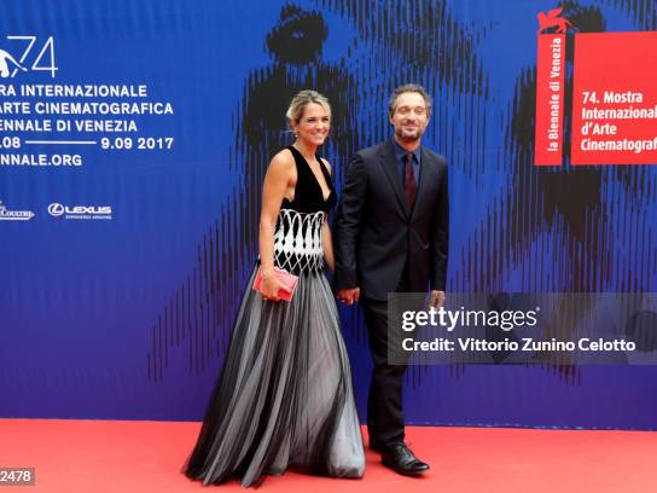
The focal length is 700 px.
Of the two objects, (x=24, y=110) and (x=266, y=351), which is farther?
(x=24, y=110)

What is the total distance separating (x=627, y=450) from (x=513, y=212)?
1329 mm

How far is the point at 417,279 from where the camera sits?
3.29 m

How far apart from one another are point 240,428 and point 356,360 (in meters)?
0.91

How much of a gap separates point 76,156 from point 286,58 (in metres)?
1.26

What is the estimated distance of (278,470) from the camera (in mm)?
3183

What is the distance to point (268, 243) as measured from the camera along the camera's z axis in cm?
315

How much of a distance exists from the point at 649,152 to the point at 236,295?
230 centimetres

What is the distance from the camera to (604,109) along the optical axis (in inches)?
143

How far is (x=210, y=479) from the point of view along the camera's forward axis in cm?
310

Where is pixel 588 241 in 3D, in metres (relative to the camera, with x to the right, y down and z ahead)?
(1.37, -0.03, 3.71)

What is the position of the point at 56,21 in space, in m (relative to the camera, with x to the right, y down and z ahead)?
(-1.46, -1.21, 3.74)

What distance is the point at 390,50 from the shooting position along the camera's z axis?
3.66 meters

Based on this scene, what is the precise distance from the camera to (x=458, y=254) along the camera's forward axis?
3.77 meters

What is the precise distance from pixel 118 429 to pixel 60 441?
1.01 feet

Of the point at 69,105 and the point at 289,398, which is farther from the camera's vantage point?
the point at 69,105

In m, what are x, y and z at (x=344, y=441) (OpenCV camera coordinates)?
(0.07, 0.89, 3.19)

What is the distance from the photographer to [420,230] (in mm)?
3266

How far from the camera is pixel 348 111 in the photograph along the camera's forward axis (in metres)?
3.69

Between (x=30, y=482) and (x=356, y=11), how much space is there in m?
2.76
